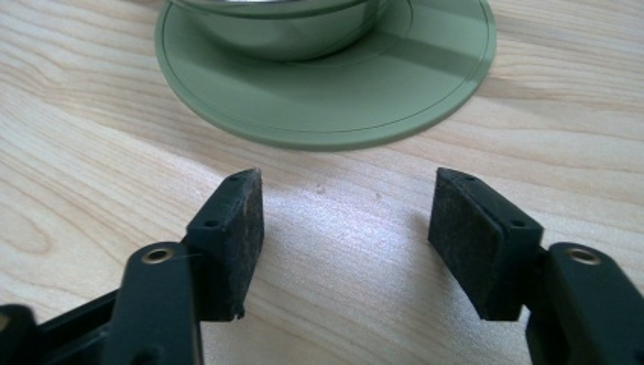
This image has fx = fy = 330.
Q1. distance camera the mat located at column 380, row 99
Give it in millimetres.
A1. 132mm

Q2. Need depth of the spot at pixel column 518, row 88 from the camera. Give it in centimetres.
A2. 14cm

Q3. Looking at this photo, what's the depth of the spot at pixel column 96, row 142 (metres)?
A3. 0.13m

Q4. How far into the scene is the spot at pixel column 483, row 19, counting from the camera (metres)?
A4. 0.16m

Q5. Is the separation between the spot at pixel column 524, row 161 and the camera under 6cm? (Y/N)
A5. N

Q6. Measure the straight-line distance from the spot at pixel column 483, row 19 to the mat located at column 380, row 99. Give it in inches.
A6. 3in

